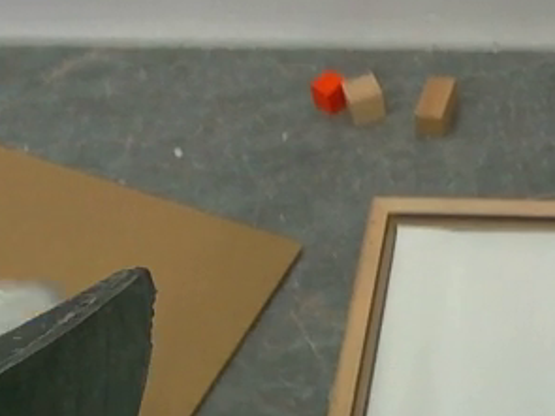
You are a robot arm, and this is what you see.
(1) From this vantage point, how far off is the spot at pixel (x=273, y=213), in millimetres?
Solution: The camera is 676 millimetres from the spot at pixel (x=273, y=213).
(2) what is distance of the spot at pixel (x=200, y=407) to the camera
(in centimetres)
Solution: 57.5 centimetres from the camera.
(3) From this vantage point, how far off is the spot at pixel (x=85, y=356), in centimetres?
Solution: Depth: 12.1 centimetres.
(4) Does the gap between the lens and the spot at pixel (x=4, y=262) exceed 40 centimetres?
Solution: yes
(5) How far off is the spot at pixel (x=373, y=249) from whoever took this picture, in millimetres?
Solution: About 609 millimetres from the camera.
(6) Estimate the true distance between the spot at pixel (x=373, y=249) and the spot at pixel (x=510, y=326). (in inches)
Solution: Approximately 4.6 inches.
